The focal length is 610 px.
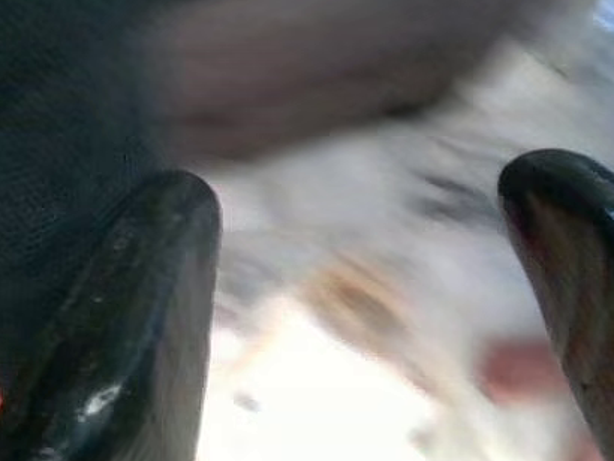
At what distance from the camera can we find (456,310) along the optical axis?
0.896m

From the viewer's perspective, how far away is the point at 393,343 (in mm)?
844

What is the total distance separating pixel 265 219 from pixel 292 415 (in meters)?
0.287

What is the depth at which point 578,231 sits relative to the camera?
79mm

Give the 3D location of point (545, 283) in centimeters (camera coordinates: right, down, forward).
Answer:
(3.5, 0.8, 9.1)

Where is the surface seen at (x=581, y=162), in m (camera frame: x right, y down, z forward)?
(0.038, -0.010, 0.086)

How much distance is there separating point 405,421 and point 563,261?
2.460 ft

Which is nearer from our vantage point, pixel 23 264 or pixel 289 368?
pixel 23 264

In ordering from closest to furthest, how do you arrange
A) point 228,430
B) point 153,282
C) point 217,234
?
1. point 153,282
2. point 217,234
3. point 228,430

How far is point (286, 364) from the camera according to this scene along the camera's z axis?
0.792m

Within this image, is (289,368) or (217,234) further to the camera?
(289,368)

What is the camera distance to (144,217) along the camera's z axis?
0.076 metres

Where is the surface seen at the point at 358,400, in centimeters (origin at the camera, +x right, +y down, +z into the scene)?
(6.6, 21.4, 79.0)

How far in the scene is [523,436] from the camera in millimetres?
818

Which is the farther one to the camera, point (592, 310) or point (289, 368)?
point (289, 368)

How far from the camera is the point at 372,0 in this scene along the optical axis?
2.424 feet

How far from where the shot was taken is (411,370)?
829 millimetres

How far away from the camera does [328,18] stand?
72.8 cm

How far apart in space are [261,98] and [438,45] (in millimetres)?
266

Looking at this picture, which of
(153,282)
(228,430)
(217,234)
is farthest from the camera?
(228,430)

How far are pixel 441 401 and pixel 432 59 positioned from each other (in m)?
0.472

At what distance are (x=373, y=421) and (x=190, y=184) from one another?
742mm

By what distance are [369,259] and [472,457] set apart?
294 mm
